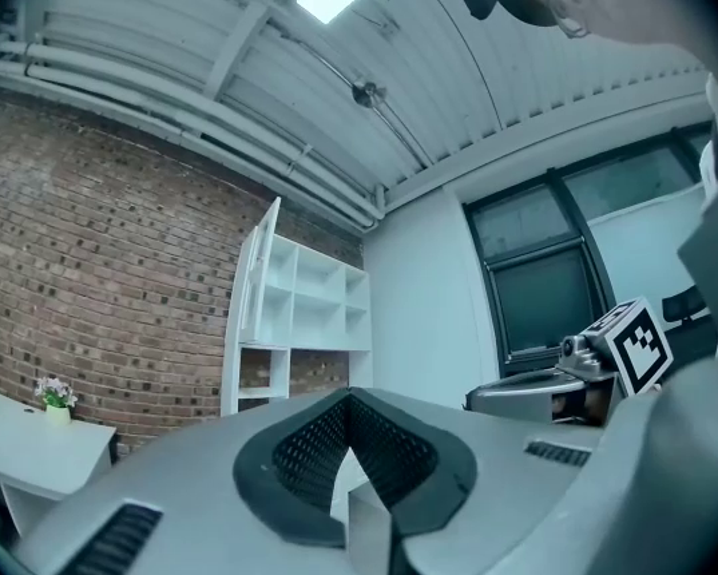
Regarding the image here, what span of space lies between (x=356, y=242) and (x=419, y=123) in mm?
1344

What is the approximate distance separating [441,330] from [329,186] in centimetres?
153.6

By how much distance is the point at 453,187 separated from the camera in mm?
1670

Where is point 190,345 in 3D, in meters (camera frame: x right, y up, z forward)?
(-0.935, -0.328, 0.901)

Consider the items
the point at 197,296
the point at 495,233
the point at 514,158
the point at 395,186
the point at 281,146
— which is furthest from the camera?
the point at 395,186

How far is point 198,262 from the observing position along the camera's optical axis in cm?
102.5

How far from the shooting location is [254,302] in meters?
0.740

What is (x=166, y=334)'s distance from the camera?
81.2 cm

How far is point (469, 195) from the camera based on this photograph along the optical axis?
5.678 ft

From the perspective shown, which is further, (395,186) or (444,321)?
(395,186)

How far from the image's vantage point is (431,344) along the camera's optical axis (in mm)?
1536

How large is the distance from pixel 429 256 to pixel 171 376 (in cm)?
201.6

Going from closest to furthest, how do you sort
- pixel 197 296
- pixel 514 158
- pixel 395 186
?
pixel 197 296
pixel 514 158
pixel 395 186

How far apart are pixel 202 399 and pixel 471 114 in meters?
2.729

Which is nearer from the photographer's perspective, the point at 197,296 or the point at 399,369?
the point at 197,296

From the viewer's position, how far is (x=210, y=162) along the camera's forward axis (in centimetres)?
115.8

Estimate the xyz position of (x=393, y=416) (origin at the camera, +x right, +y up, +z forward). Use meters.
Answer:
(0.015, -0.055, 0.077)

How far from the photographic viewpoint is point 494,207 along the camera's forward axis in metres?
1.721

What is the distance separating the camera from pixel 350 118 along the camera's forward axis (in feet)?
4.332

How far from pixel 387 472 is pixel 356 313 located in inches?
63.03

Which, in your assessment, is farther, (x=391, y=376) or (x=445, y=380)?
(x=391, y=376)

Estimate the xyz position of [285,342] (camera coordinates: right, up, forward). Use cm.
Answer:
(-40.3, -30.7, 104.8)

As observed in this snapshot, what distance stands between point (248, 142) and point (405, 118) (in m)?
1.211
